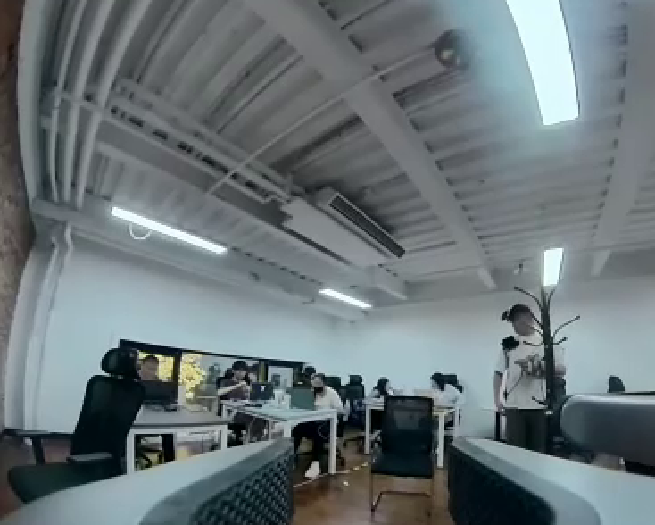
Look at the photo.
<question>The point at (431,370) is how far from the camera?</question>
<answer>That's 4210 mm.</answer>
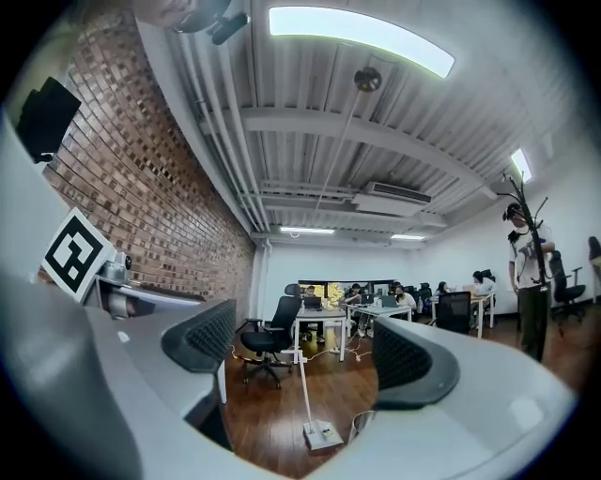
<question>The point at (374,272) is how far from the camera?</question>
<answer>That's 4351 mm.</answer>
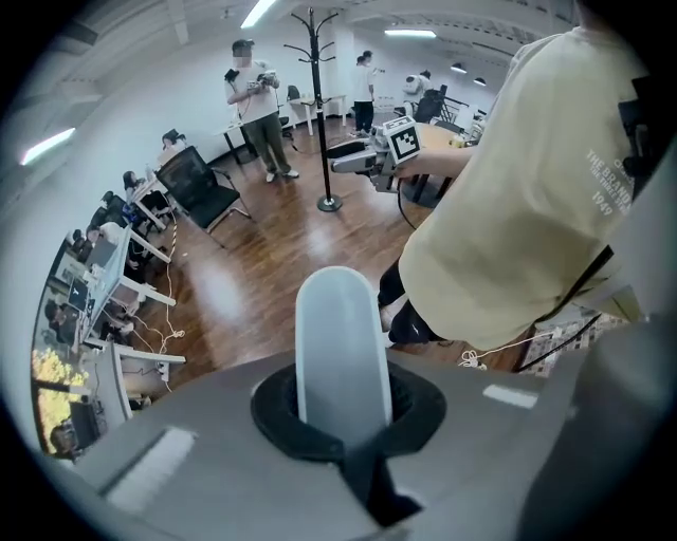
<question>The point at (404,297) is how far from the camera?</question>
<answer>That's 1272 mm.</answer>
